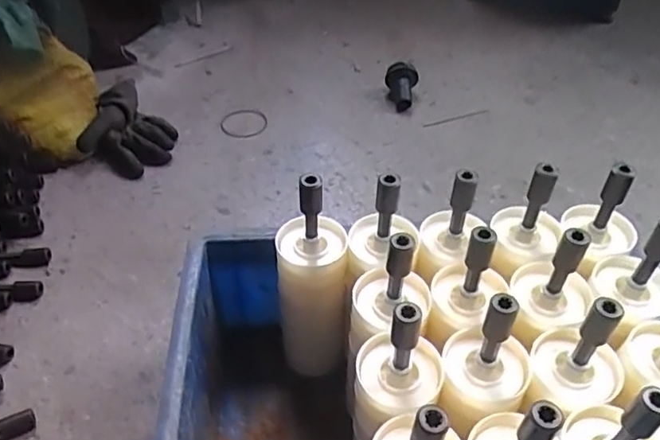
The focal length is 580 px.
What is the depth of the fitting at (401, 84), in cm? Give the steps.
Edge pixels: (410, 63), (397, 112)
Actual span ≈ 8.0 cm
Apparent span = sqrt((410 - 397)^2 + (112 - 63)^2) = 51 px
Distance from the camera = focal length * actual span / apparent span = 580 * 8.0 / 51 = 91.0 cm
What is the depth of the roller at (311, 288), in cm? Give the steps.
Edge pixels: (310, 174), (310, 377)
Actual span ≈ 18.5 cm
Apparent span = 377 - 174 = 203 px
Distance from the camera = focal length * actual span / apparent span = 580 * 18.5 / 203 = 52.9 cm
